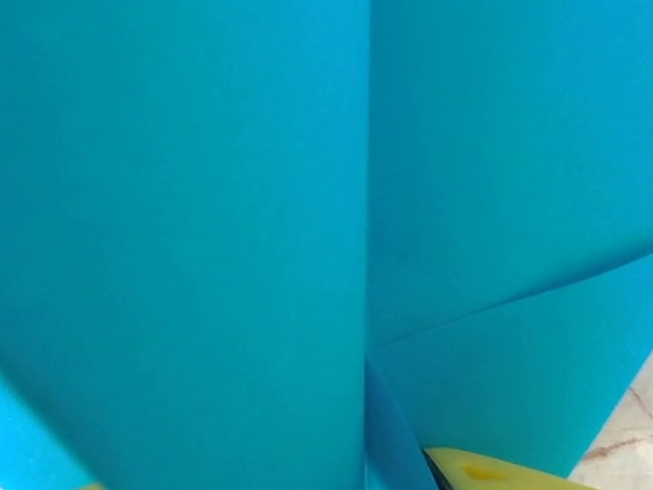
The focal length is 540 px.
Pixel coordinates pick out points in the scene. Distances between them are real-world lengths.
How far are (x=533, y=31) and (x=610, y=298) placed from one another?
0.04 m

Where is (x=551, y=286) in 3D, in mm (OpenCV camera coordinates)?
(32, 6, 78)

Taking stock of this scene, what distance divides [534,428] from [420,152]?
0.157ft

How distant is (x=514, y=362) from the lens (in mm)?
82

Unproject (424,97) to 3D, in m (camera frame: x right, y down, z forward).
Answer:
(0.013, -0.019, 0.072)

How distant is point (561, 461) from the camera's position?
0.09 metres

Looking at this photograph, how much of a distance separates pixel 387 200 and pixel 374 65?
1.8 centimetres

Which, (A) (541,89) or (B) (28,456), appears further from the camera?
(B) (28,456)

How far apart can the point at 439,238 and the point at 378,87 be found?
0.073 feet

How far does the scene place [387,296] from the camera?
80mm

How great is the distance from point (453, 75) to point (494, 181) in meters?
0.01

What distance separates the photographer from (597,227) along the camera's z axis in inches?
2.98

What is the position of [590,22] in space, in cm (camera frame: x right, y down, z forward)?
(3.3, -2.8, 6.8)

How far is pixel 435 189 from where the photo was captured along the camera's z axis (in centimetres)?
7.5

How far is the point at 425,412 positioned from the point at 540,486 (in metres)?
0.02

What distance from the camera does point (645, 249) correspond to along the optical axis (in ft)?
0.25

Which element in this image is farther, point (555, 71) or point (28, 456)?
point (28, 456)

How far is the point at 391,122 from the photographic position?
7.3cm

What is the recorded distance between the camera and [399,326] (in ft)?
0.27

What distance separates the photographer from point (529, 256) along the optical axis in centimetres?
7.7
